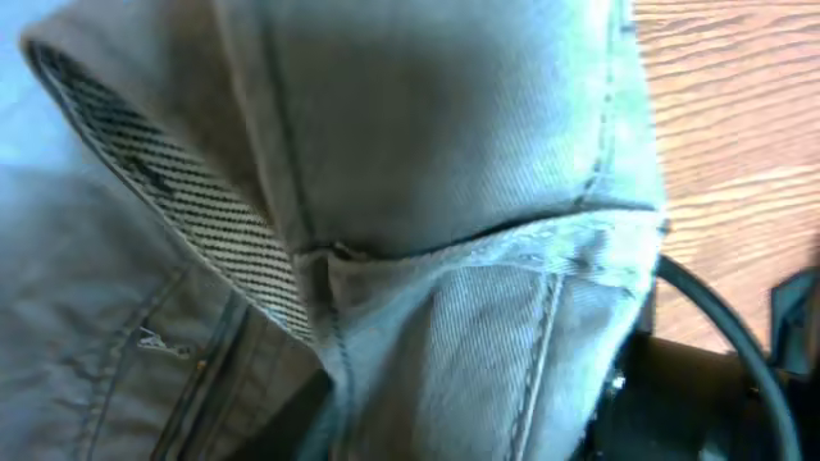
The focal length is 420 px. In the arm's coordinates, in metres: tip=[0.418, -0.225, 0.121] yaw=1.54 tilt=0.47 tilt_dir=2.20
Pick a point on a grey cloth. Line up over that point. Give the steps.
Grey cloth: at (423, 129)
Going straight down, the gripper lands at: (407, 378)
Gap right in the image ≈ 0.001 m
Gap up in the image ≈ 0.055 m
Image right, in the arm's axes = (cos(yaw), sin(yaw)) = (cos(1.54), sin(1.54)) = (0.031, 1.000)
Image up, in the arm's axes = (-sin(yaw), cos(yaw)) = (-1.000, 0.031)
Move = gap right × image right + gap up × image up = 0.001 × (0.031, 1.000) + 0.055 × (-1.000, 0.031) = (-0.055, 0.003) m
Goal = tip + move = (0.418, -0.225) + (-0.055, 0.003) = (0.363, -0.222) m
Length of the move = √((-0.055)² + 0.003²) = 0.055 m
Lined up before moving (within 0.02 m)? 0.055 ≥ 0.02, so no
